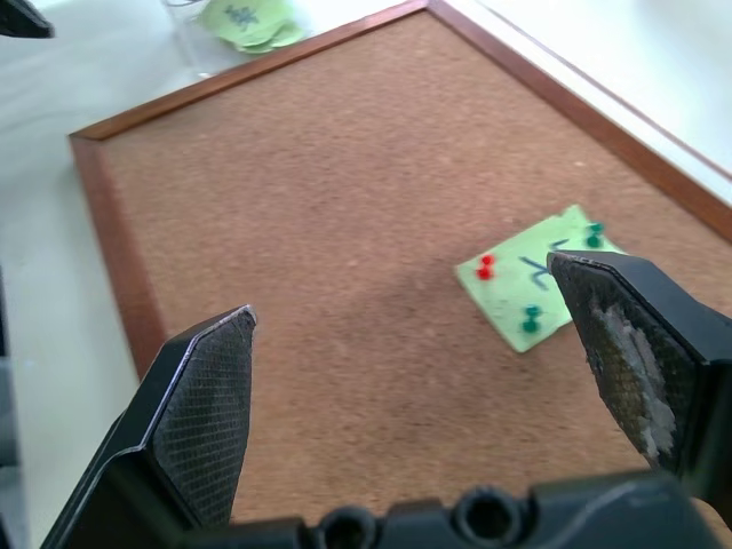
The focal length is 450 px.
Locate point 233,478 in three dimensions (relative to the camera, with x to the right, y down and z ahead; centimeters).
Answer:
(-2.3, 3.7, 8.1)

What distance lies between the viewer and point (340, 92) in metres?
0.304

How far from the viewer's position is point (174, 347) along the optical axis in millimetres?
77

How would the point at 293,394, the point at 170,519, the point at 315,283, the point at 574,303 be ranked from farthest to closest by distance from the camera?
the point at 315,283
the point at 293,394
the point at 574,303
the point at 170,519

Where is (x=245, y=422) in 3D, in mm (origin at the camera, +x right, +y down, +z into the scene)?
(-23, 30, 90)

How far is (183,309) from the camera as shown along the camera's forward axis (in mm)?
225

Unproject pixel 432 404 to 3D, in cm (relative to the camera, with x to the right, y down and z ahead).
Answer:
(3.1, 5.6, 19.4)

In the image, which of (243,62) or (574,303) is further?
(243,62)

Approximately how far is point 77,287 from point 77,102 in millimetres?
166

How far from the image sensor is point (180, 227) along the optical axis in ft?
0.827

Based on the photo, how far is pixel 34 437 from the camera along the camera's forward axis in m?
0.201

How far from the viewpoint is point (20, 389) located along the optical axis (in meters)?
0.214

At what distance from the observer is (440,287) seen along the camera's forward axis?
0.223m

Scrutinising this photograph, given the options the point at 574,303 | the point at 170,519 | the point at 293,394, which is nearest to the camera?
the point at 170,519

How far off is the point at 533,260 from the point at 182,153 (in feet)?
0.714

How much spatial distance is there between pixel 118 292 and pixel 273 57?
0.667 ft

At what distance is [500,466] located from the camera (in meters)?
0.180

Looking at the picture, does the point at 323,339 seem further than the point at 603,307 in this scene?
Yes

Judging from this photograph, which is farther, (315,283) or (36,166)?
(36,166)

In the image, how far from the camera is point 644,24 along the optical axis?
1.163 ft

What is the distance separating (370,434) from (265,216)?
13.1 cm

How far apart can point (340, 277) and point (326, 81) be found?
6.25 inches

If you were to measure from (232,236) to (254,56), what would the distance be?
0.173 meters
